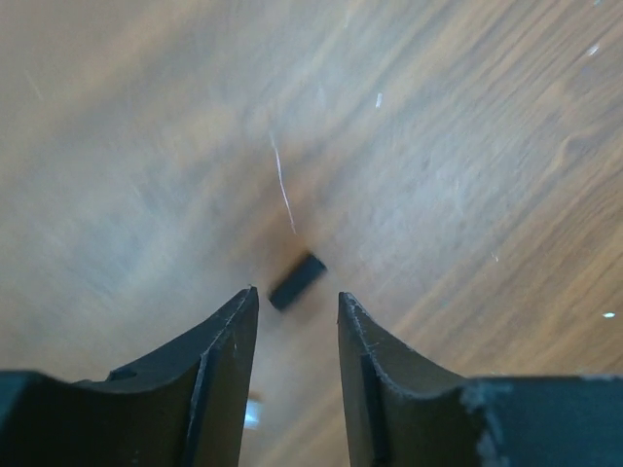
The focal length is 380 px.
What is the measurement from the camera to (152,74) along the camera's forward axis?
0.164 m

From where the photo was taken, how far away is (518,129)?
7.22 inches

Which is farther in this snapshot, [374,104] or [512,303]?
[512,303]

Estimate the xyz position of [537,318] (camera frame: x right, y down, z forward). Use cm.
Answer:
(12.1, 4.5, 20.6)

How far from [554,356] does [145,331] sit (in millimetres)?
222

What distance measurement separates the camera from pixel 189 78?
16.5 cm

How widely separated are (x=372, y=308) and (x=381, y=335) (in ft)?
0.323

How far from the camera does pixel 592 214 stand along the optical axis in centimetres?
19.6

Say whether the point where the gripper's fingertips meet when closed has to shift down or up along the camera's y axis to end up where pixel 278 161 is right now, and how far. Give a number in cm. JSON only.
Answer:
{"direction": "up", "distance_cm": 5.9}

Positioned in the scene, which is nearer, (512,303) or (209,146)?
(209,146)

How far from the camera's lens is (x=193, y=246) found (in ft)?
0.594

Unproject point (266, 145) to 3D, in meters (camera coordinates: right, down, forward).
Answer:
(-0.024, -0.042, 0.174)

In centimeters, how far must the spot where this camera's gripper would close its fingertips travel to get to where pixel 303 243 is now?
4.3

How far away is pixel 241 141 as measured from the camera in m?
0.173

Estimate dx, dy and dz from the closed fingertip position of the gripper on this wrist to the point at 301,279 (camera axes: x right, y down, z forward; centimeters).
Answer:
(0.0, -0.3, 3.9)

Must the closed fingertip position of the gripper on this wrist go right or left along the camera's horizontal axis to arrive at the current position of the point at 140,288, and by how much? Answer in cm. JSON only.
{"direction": "left", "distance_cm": 7.8}

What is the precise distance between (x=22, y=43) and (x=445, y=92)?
18.4 centimetres

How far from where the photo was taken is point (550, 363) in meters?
0.213

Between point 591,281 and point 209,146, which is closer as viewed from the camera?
point 209,146

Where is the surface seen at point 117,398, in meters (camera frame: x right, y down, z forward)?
(-0.023, 0.018, 0.042)

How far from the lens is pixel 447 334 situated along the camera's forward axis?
0.666 feet

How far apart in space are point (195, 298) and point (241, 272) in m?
0.026

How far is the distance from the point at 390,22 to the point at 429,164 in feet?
0.217

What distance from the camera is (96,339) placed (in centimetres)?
18.6
